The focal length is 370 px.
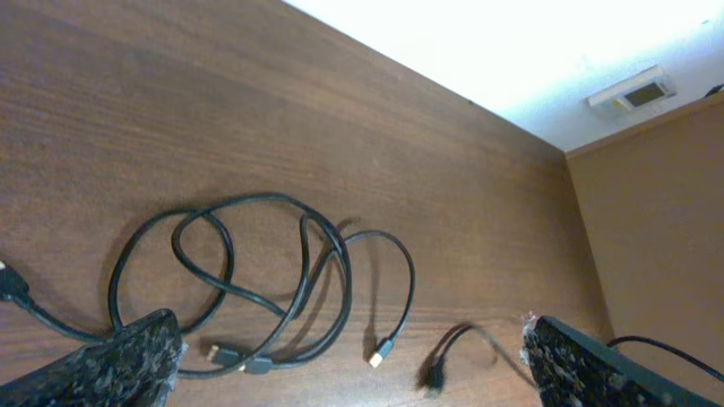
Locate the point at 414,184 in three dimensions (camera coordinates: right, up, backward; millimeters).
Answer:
(75, 28, -532)

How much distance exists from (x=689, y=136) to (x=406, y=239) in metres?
0.762

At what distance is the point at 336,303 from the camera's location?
0.389m

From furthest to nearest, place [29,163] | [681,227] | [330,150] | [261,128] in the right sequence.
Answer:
[681,227] → [330,150] → [261,128] → [29,163]

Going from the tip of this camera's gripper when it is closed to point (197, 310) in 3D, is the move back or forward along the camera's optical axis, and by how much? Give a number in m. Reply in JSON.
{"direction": "forward", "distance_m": 0.207}

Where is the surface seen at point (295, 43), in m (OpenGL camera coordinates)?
(-0.085, 0.204, -0.465)

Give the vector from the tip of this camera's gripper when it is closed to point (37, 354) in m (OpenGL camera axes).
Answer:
(-0.209, -0.063, -0.139)

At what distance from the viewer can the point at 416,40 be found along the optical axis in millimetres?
560

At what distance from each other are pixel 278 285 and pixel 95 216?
160mm

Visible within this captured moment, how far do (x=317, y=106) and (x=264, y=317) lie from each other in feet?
0.844

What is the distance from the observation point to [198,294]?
30.5cm

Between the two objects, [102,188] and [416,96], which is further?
[416,96]

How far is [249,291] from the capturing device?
327 mm

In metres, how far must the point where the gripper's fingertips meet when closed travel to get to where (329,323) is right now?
0.296

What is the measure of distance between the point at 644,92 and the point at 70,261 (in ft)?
3.034

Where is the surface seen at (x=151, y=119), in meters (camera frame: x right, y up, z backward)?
(-0.188, 0.076, -0.324)

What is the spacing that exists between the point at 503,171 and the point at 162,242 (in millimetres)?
620

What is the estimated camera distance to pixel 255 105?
0.398 meters

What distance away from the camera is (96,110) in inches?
11.74

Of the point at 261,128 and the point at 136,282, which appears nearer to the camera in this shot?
the point at 136,282

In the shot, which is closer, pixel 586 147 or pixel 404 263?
pixel 404 263

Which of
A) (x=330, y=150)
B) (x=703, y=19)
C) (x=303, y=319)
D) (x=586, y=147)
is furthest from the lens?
(x=586, y=147)

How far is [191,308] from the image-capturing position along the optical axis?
11.78 inches

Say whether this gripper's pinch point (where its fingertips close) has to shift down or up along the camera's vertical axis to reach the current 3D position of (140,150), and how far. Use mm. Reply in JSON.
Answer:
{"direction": "up", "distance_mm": 79}

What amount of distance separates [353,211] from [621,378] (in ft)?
1.252

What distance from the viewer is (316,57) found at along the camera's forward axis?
48.1cm

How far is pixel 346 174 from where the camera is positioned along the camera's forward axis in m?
0.453
